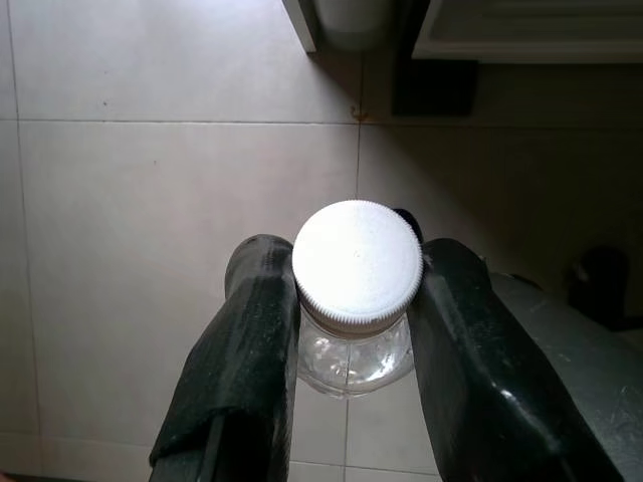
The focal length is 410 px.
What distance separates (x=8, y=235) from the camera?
2.353ft

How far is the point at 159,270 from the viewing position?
682 mm

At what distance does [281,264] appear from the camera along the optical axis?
0.289 ft

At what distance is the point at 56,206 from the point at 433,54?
653 mm

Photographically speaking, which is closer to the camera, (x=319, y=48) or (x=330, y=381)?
(x=330, y=381)

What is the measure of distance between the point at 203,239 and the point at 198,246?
15mm

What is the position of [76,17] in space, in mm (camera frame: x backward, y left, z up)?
(-647, 395, 360)

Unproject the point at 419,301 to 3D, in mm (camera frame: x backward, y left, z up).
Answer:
(-86, -21, -13)

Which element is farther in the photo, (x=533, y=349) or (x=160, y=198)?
(x=160, y=198)

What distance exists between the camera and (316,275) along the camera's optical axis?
0.08m

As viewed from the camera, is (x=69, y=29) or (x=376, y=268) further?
(x=69, y=29)

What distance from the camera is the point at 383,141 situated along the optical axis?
2.001 ft

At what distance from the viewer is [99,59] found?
651mm

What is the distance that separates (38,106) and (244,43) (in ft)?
1.22

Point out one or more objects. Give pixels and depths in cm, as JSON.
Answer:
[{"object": "white cap", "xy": [356, 261], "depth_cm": 8.4}]

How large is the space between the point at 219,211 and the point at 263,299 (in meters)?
0.60

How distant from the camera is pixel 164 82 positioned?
0.64 m

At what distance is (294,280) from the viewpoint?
84 mm
